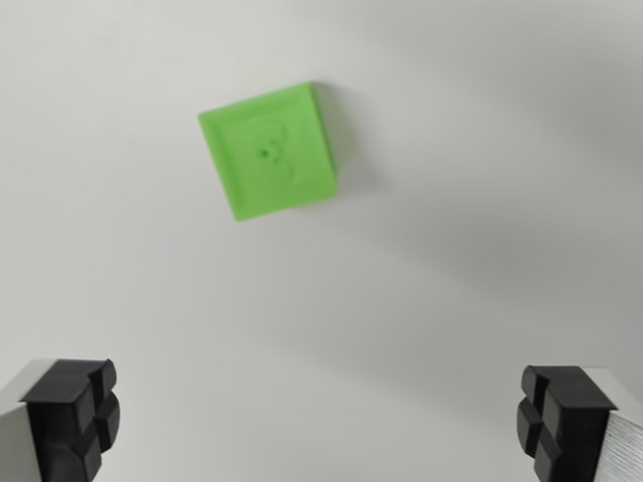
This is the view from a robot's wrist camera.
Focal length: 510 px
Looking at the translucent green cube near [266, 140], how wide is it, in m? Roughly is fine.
0.05 m

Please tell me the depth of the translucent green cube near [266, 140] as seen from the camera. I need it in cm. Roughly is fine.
25 cm

